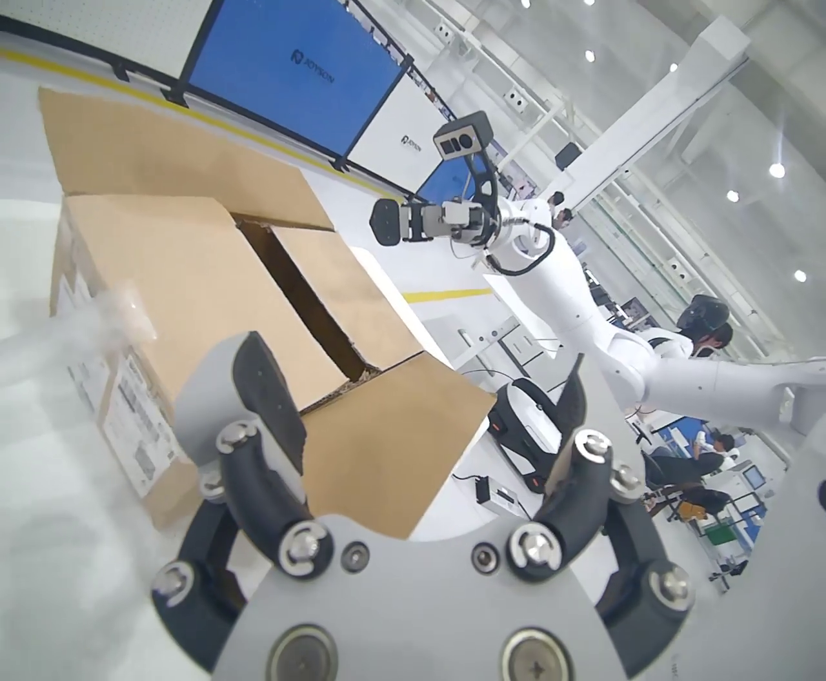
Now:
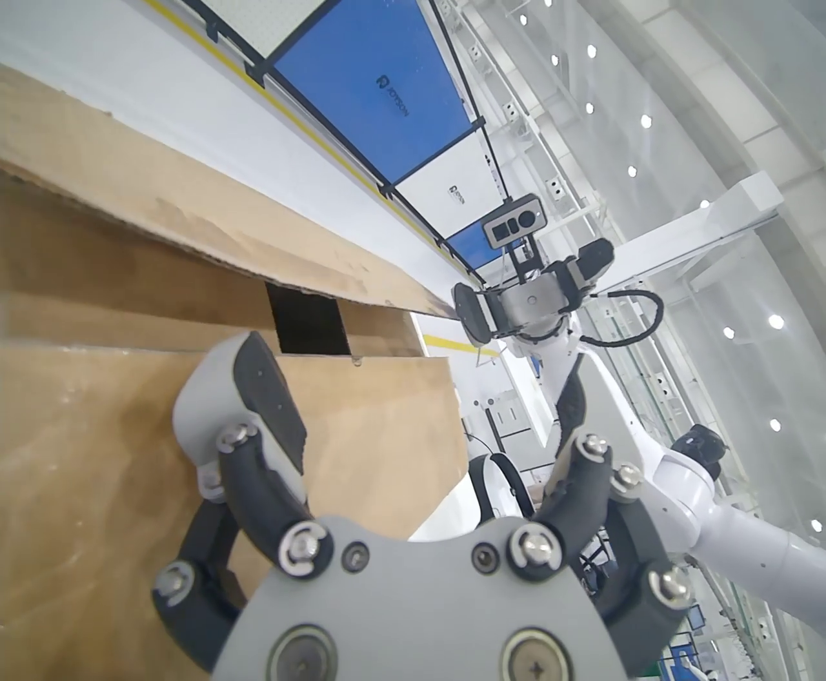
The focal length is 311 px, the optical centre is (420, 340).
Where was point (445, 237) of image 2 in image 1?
[414, 191]
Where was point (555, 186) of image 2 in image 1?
[514, 97]
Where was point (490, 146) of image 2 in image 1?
[427, 82]
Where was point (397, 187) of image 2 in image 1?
[349, 157]
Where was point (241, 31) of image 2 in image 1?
[147, 61]
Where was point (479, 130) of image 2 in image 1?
[410, 70]
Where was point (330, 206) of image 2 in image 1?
hidden
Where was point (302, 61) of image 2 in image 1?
[213, 65]
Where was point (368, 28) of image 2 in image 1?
[264, 8]
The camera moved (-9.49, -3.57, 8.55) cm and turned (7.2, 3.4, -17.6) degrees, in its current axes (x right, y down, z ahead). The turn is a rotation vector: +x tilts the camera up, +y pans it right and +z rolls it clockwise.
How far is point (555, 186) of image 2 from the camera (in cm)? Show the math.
Match in image 1: (514, 97)
Lens distortion: too large to triangulate
Estimated depth ≈ 534.2 cm
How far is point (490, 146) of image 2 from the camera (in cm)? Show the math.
Match in image 1: (427, 82)
Lens distortion: too large to triangulate
Estimated depth ≈ 289.8 cm
